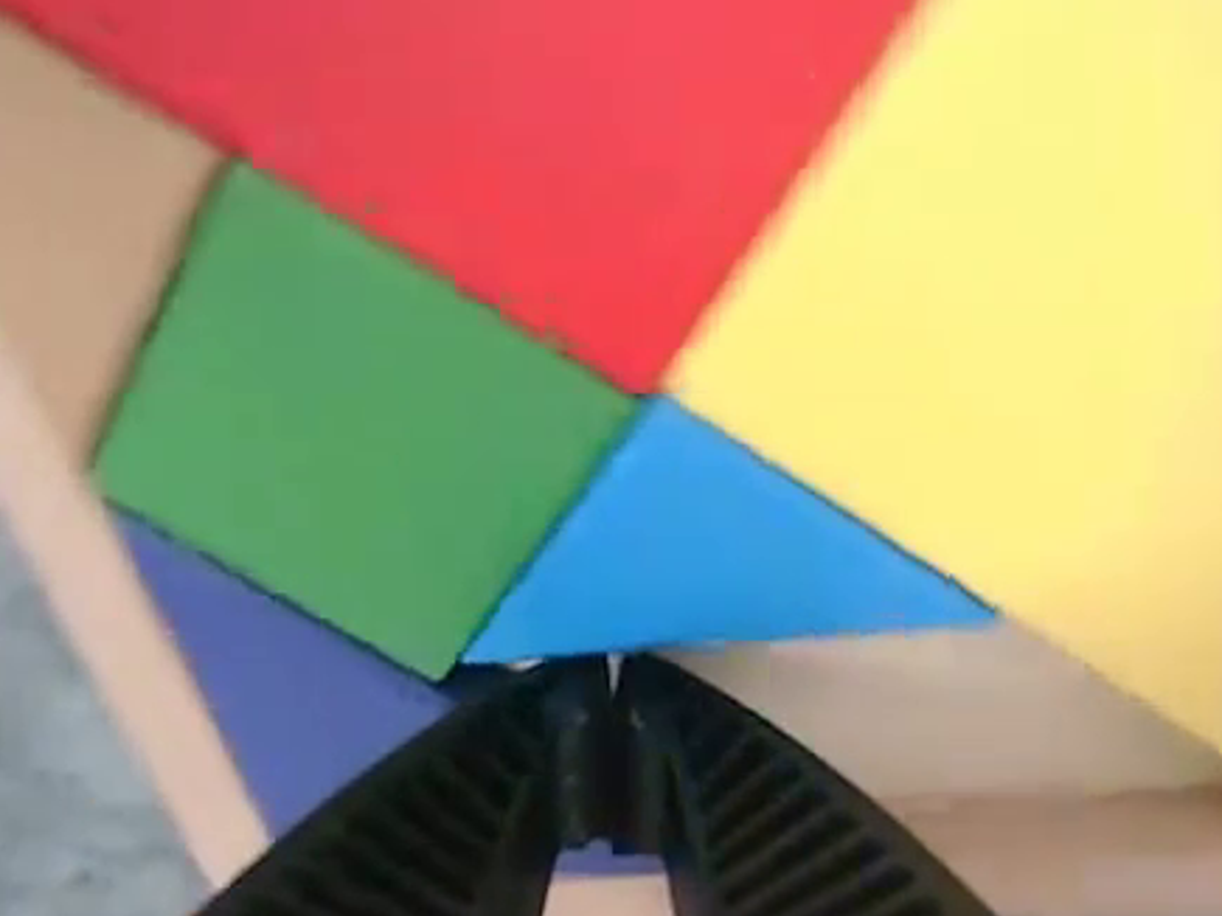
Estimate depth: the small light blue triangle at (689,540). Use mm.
About 123mm
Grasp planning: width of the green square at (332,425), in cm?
About 4.0cm
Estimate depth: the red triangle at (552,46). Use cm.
About 10.2cm
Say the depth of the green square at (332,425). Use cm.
About 12.1cm
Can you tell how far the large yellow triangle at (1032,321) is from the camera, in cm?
About 10.9cm
